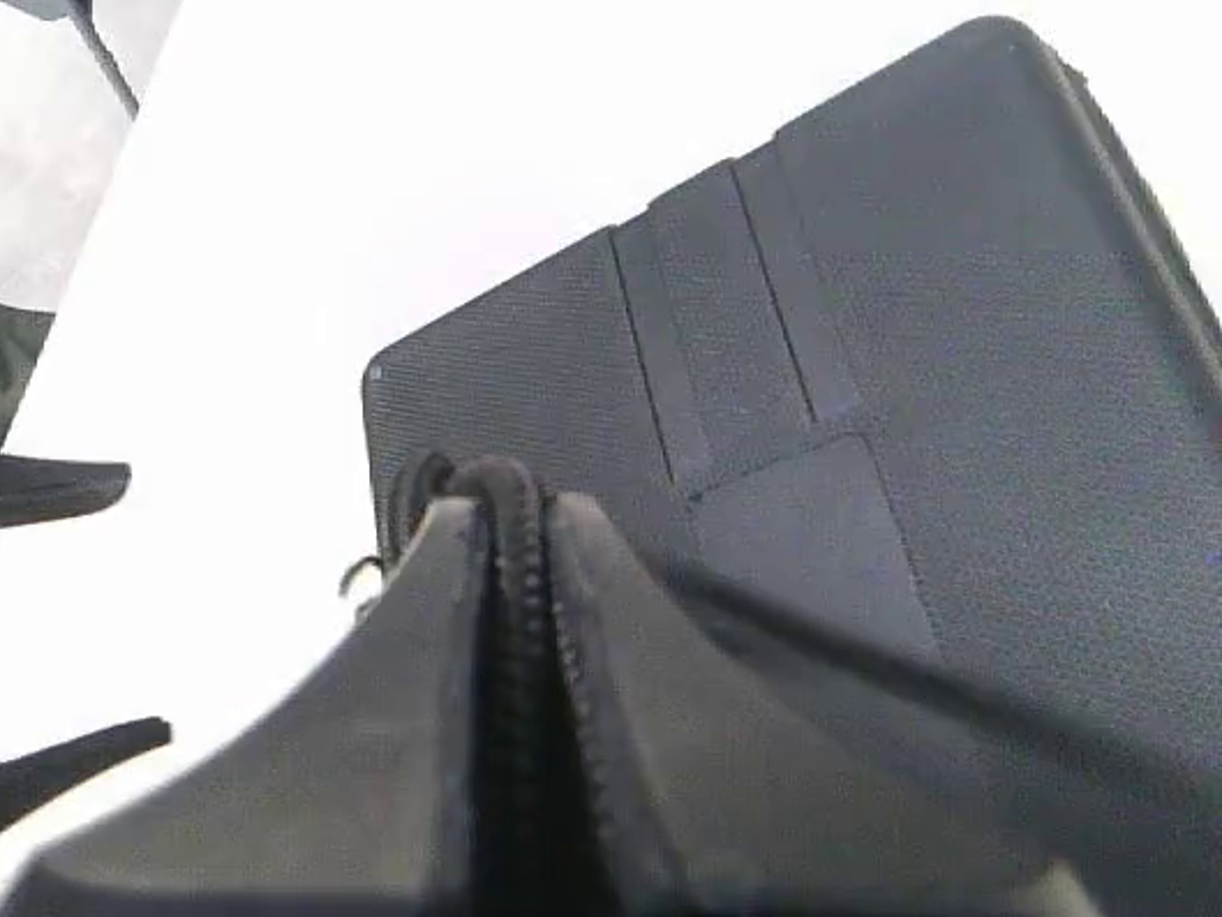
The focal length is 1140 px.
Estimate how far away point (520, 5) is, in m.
0.488
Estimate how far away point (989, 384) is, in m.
0.236
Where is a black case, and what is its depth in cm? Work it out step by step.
Location: (885, 375)
Edge pixels: (785, 602), (958, 29)
Span in pixels = √((958 - 785)² + (602 - 29)²) = 599 px
Actual span ≈ 13.9 cm
Distance from the camera = focal length · actual span / span in pixels = 1140 · 13.9 / 599 = 26.5 cm
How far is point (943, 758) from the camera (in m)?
0.219
